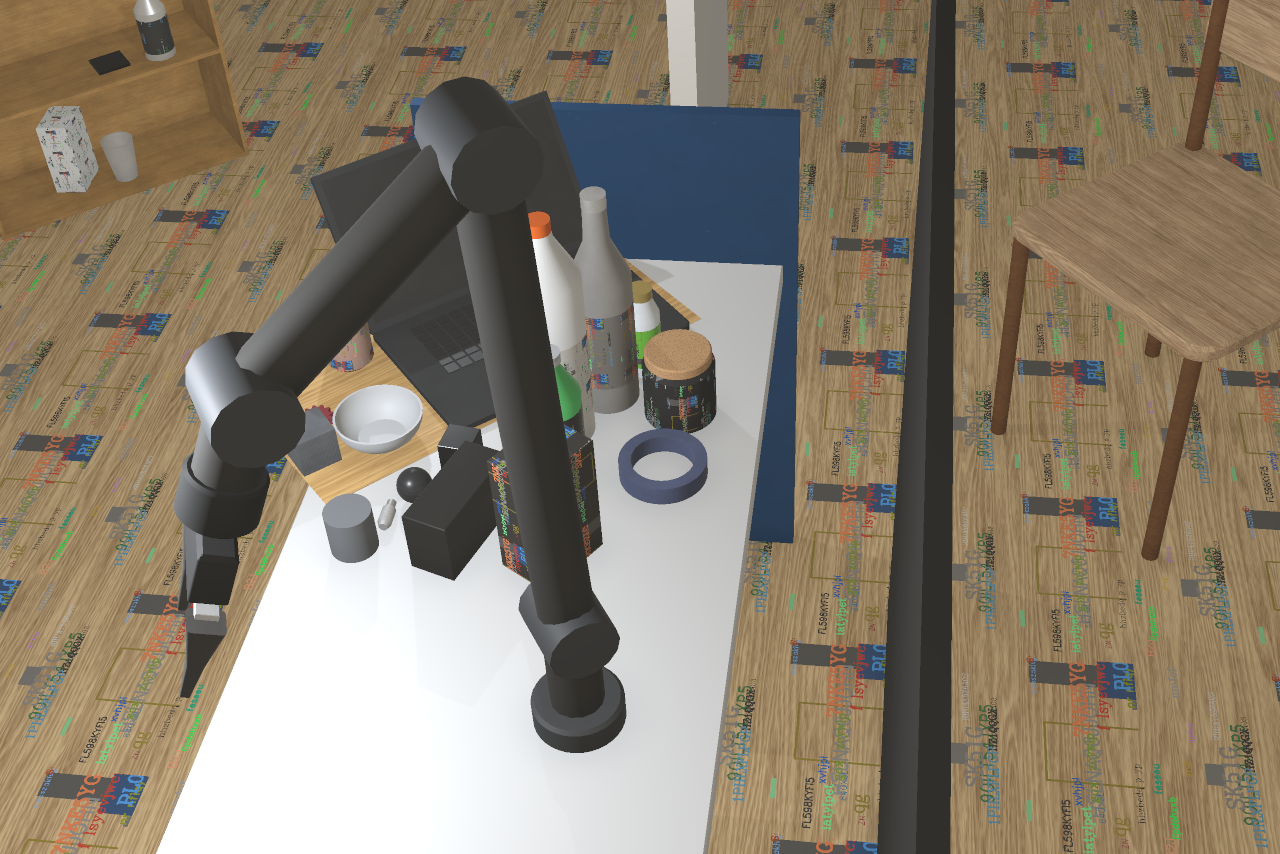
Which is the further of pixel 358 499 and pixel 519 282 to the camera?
pixel 358 499

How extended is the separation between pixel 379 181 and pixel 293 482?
990 mm

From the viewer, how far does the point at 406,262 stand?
124.1 cm

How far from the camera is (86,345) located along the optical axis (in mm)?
3355

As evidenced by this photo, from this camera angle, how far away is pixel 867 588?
9.053ft

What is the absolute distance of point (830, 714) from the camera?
2570 millimetres

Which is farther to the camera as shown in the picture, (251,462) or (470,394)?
(470,394)

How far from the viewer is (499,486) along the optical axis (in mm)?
1785

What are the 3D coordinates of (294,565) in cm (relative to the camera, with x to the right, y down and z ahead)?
(-39.4, 15.8, 189.8)

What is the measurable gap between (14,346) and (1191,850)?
7.891 ft

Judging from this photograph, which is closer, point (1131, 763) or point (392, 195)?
point (392, 195)

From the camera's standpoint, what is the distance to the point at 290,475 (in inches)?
119.56

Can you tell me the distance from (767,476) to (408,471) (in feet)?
3.077

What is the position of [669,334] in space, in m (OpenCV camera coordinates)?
(0.036, -0.112, 2.011)

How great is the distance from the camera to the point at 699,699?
172.4 centimetres

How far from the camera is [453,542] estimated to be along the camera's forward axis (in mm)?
1838

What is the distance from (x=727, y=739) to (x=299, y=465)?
88.0cm

